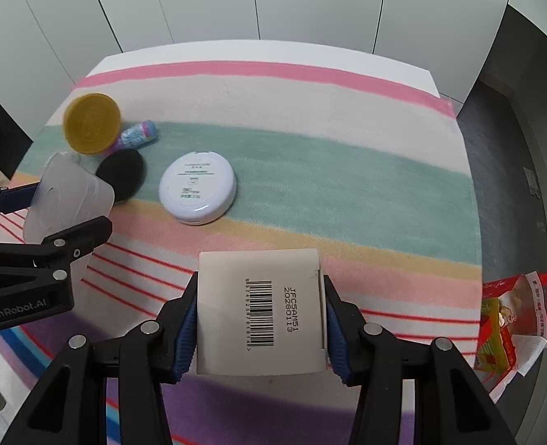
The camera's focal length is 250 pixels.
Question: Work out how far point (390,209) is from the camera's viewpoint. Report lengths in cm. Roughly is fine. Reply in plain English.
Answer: Point (390,209) is at a depth of 17 cm.

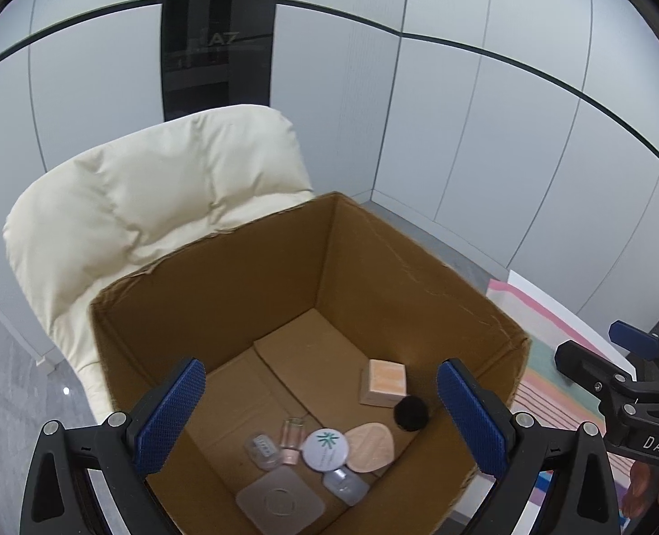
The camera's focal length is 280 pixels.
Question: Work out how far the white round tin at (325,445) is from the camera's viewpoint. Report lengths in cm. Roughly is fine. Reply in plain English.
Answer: The white round tin at (325,445) is at a depth of 28 cm.

